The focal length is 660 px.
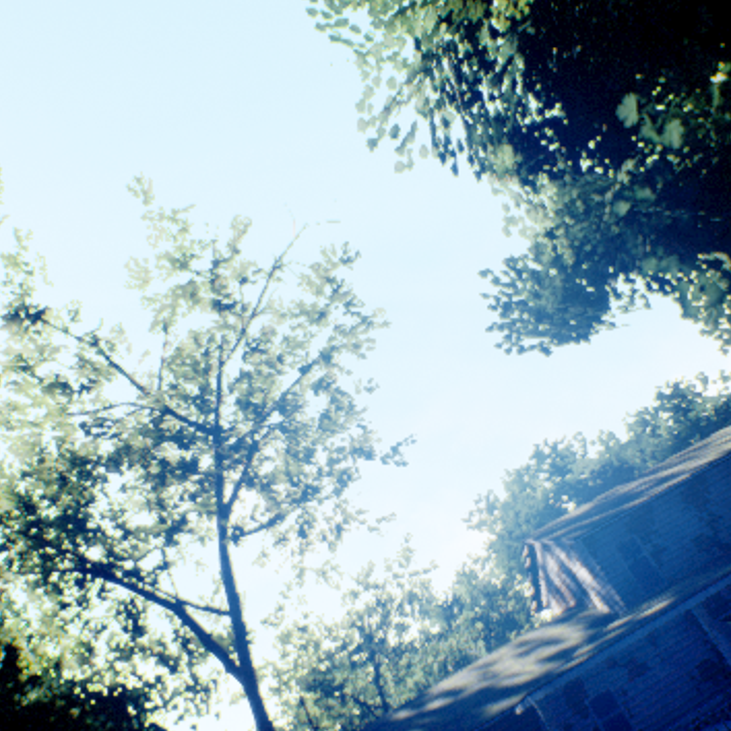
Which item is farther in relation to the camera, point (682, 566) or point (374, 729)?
point (374, 729)

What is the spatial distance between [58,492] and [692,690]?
23223 mm

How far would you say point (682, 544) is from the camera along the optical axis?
22.1 meters

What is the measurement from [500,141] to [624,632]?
1484cm

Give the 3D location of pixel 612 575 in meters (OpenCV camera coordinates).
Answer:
(8.72, 7.40, 21.81)

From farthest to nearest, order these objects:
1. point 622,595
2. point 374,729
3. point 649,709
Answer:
point 374,729 > point 622,595 > point 649,709

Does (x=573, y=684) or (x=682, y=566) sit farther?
(x=682, y=566)

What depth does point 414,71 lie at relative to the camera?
19661 millimetres

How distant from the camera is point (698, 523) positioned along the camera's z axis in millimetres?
22372

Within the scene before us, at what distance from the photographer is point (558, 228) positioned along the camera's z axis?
22.8 meters

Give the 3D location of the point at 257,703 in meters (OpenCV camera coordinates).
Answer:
(-4.60, 14.74, 28.07)

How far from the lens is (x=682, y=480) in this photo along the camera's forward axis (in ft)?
72.4

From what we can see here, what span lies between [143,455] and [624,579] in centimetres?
2174

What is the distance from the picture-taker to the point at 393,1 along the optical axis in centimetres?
1878

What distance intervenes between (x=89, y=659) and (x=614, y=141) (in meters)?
29.2

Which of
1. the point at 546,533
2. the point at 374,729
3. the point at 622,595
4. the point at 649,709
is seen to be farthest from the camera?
the point at 546,533

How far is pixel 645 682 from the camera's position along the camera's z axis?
19834mm

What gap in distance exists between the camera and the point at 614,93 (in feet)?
60.4

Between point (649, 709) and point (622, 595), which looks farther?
point (622, 595)

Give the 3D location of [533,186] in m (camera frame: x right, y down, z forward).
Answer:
(5.46, -5.59, 21.19)

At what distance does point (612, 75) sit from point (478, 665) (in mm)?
20990

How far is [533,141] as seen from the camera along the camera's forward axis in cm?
2071

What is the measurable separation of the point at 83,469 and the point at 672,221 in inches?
951
